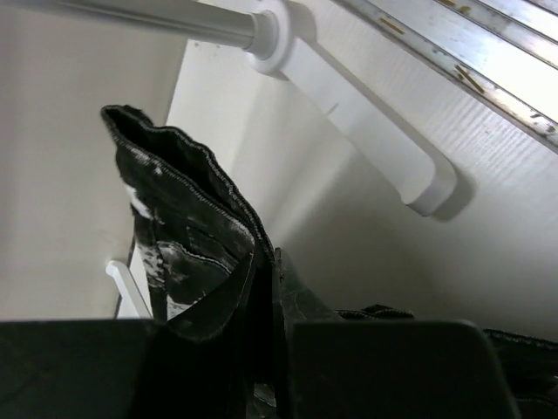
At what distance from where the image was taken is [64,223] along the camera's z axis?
548 mm

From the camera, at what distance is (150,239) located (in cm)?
18.3

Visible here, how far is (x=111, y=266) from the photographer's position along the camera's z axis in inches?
25.88

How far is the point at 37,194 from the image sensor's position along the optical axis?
1.604ft

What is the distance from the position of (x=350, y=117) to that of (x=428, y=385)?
0.718ft

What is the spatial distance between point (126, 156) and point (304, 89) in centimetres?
14.6

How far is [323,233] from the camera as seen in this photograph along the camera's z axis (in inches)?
11.26

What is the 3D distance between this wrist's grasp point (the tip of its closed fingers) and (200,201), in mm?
39

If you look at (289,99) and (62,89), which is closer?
(289,99)

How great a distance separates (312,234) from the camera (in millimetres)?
296

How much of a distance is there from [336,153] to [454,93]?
9.3 cm

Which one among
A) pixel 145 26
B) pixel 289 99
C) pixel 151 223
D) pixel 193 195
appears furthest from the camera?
pixel 289 99

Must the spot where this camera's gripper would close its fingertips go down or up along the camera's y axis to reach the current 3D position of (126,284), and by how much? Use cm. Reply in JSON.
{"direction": "down", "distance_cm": 11.4}

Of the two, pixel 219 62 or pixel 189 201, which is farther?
pixel 219 62

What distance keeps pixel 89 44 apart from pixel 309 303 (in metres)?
0.44

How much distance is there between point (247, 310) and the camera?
0.278 feet

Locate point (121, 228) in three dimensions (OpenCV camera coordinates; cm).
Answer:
(-28.6, 2.9, 61.7)

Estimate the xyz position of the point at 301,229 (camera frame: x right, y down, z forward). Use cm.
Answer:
(1.8, 1.5, 30.5)

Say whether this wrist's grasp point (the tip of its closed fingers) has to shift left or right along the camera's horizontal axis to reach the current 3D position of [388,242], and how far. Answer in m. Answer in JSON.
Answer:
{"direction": "right", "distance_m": 0.081}

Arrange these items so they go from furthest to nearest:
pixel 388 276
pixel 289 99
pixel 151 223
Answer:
pixel 289 99 → pixel 388 276 → pixel 151 223

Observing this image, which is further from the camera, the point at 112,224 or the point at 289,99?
the point at 112,224

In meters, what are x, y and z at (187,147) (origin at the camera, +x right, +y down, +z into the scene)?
(-0.042, -0.029, 0.154)

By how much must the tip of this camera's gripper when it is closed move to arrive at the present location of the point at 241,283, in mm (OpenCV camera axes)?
(-6, 2, -47)

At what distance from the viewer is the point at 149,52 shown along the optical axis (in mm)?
433

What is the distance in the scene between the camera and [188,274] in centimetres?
18.0

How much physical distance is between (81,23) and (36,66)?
72mm

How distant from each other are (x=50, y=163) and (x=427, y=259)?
49.0cm
